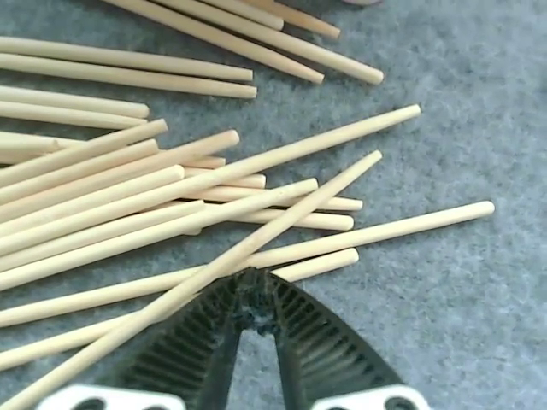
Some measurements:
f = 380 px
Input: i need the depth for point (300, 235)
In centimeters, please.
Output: Roughly 14.4 centimeters.
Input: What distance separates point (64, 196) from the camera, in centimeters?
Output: The camera is 13.0 centimeters from point (64, 196).
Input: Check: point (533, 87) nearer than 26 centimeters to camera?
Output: yes
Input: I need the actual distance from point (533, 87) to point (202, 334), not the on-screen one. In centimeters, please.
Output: I get 16.8 centimeters.
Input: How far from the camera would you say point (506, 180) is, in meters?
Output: Looks like 0.157 meters.
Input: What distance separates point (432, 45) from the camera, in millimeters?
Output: 165 millimeters from the camera.
